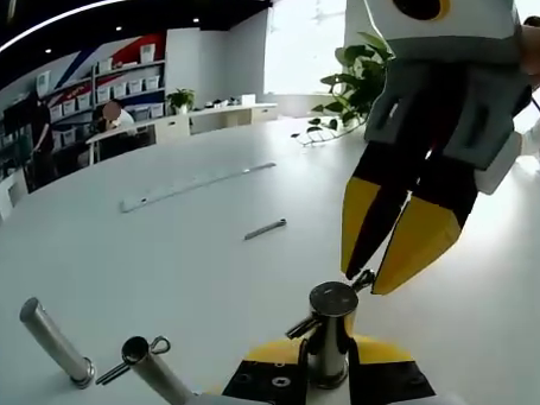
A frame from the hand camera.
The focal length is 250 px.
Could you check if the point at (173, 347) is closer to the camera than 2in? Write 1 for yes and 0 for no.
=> 0
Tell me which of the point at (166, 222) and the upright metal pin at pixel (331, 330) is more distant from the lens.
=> point at (166, 222)
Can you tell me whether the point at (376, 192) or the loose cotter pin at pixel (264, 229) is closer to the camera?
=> point at (376, 192)
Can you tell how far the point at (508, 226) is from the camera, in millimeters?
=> 236
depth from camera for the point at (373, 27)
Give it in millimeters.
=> 2128
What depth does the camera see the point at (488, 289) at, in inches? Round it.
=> 6
